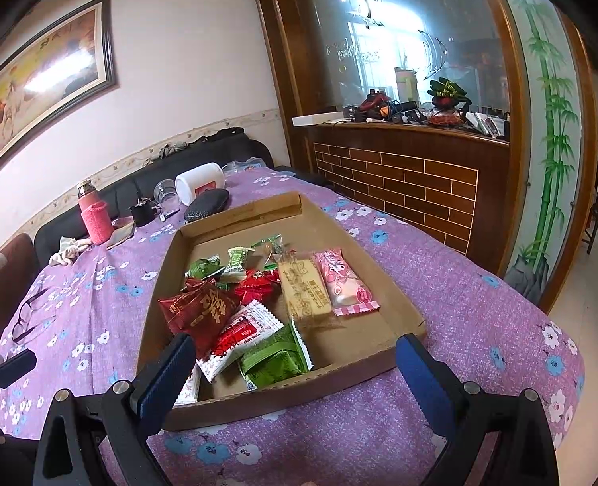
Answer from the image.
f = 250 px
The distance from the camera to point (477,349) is 13.5 cm.
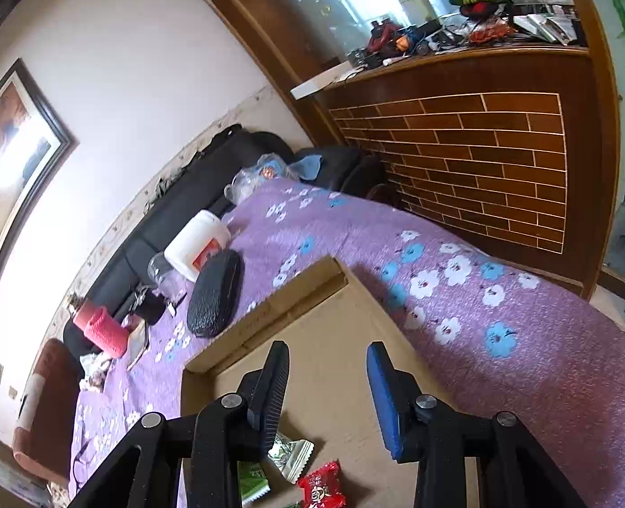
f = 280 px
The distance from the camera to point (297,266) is 31.9 cm.
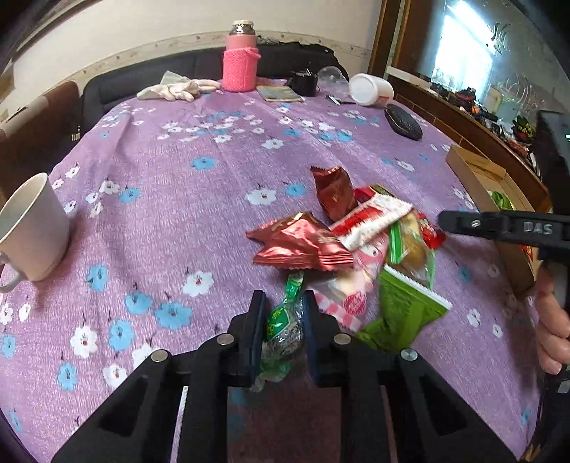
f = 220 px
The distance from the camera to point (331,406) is 9.2 cm.
